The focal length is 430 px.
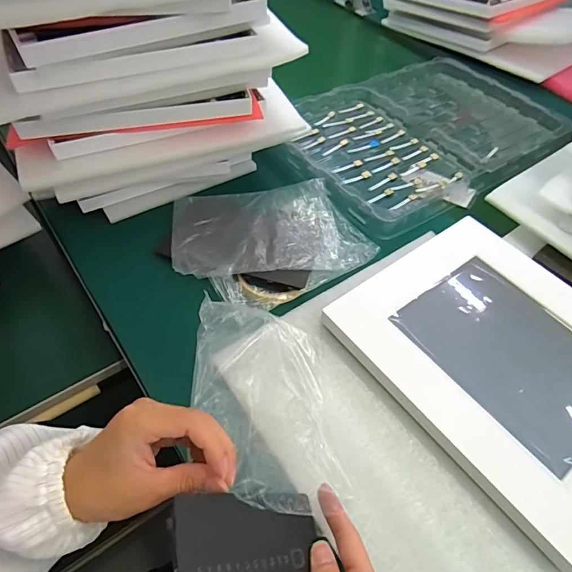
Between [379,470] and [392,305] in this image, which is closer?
[379,470]

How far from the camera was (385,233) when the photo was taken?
0.551m

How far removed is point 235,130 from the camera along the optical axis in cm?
51.2

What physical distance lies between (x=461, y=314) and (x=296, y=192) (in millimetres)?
266

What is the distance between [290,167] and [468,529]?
49.4 cm

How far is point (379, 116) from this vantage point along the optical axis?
2.424ft

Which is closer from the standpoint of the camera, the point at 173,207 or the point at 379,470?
the point at 379,470

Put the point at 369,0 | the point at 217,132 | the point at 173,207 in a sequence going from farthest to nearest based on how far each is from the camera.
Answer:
1. the point at 369,0
2. the point at 173,207
3. the point at 217,132

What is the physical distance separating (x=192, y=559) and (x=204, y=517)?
0.024 metres

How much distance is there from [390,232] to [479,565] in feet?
1.199

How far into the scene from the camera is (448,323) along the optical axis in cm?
45.0

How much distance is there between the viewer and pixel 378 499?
360 mm

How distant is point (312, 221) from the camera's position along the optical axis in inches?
21.48

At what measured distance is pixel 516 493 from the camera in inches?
13.91

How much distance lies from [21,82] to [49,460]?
34.5 cm

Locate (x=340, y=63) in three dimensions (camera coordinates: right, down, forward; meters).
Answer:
(0.132, -0.536, 1.039)

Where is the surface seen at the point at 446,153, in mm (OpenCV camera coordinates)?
(255, -210, 681)

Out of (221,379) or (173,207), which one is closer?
(221,379)

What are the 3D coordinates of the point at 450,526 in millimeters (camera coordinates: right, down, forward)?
(136, 199, 347)

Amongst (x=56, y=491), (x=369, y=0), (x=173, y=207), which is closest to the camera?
(x=56, y=491)

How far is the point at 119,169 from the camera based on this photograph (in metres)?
0.478

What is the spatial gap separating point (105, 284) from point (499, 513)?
47.5 centimetres

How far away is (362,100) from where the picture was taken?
76.2 centimetres
